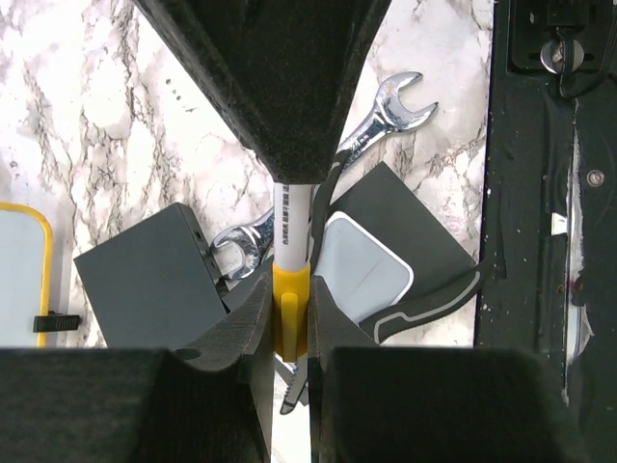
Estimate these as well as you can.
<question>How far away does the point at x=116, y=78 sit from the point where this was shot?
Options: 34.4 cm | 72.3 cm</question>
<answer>34.4 cm</answer>
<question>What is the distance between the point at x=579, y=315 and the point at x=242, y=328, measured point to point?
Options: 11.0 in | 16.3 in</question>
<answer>11.0 in</answer>
